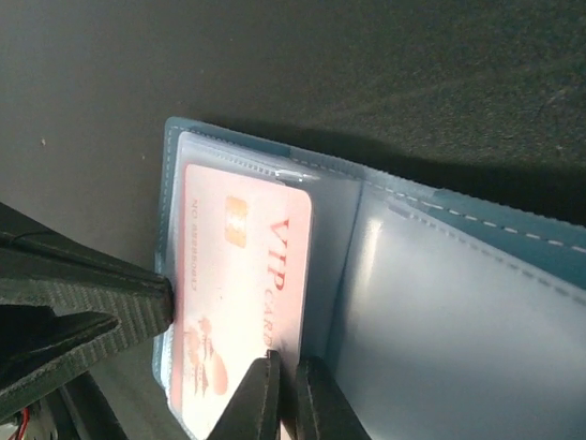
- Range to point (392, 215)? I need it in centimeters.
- 8 cm.
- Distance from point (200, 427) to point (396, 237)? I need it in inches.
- 3 in.
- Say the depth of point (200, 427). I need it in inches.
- 5 in.
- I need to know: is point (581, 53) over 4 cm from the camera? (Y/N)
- Y.
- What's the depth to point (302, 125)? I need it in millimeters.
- 106 mm.
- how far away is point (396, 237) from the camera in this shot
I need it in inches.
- 3 in.
